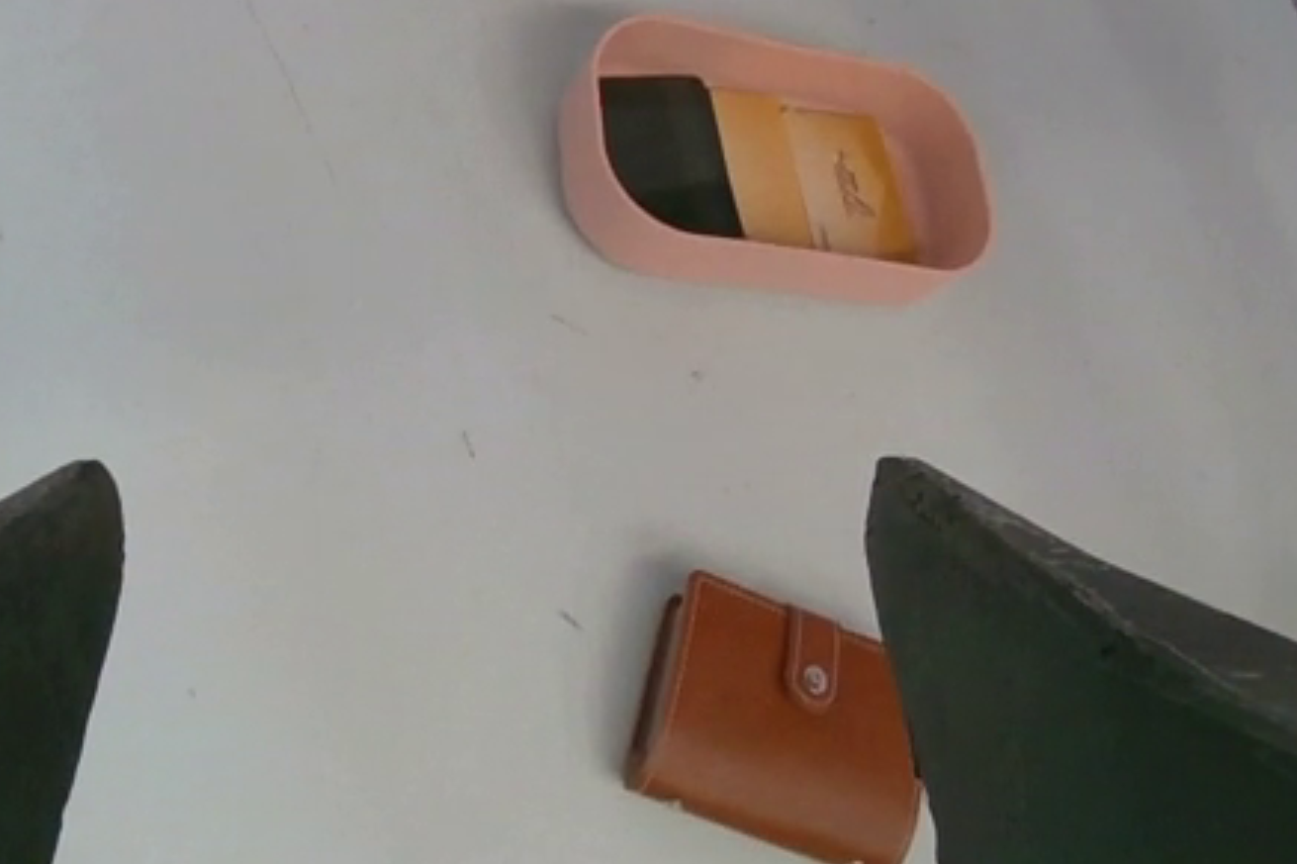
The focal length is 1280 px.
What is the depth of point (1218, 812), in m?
0.08
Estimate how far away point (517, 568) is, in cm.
44.6
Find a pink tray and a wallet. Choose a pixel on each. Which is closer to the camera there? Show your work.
Pink tray: pixel (660, 43), depth ≈ 53.1 cm
Wallet: pixel (773, 737), depth ≈ 43.3 cm
Depths: 43.3 < 53.1
Closer: wallet
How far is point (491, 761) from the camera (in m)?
0.42
